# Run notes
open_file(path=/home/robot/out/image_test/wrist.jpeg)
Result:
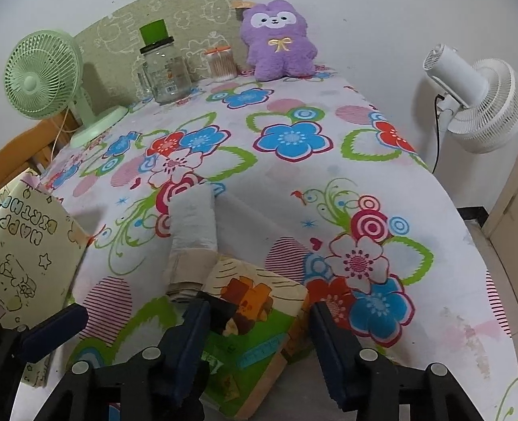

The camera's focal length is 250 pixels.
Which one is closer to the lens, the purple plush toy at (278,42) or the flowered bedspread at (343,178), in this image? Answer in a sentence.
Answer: In this photo, of the purple plush toy at (278,42) and the flowered bedspread at (343,178), the one closer to the camera is the flowered bedspread.
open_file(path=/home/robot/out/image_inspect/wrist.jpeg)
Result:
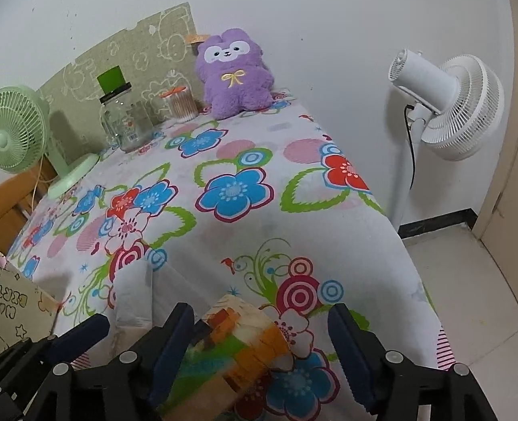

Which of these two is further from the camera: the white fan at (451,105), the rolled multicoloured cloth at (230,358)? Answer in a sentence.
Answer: Depth comparison of the white fan at (451,105) and the rolled multicoloured cloth at (230,358): the farther is the white fan.
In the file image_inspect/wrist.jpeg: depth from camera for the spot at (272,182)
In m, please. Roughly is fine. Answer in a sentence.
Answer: The spot at (272,182) lies at roughly 0.25 m from the camera.
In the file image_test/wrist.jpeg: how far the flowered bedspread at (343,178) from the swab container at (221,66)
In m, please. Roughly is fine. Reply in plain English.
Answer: Straight-line distance, the flowered bedspread at (343,178) to the swab container at (221,66): 0.43 m.
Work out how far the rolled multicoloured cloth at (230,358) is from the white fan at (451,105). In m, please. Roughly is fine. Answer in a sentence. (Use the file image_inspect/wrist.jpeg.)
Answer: The actual distance between the rolled multicoloured cloth at (230,358) and the white fan at (451,105) is close to 0.60 m.
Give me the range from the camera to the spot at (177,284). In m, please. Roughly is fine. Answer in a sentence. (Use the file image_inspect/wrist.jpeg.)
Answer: The spot at (177,284) appears at a camera distance of 0.18 m.
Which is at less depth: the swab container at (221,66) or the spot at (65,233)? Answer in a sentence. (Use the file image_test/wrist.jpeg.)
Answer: For the swab container at (221,66) versus the spot at (65,233), closer to the camera is the spot at (65,233).
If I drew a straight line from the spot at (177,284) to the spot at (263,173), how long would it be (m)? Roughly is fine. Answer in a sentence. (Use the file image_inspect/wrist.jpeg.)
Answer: A straight line from the spot at (177,284) to the spot at (263,173) would be 0.15 m long.
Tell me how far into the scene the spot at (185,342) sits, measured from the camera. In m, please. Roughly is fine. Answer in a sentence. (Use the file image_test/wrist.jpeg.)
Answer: Relative to the camera, the spot at (185,342) sits at a depth of 0.08 m.
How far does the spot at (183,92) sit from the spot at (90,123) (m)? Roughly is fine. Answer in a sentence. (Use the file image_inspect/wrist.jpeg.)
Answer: Between the spot at (90,123) and the spot at (183,92), the distance is 0.31 m.
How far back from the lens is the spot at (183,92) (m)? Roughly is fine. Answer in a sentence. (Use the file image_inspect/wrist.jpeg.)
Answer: In camera coordinates, the spot at (183,92) has a depth of 0.46 m.
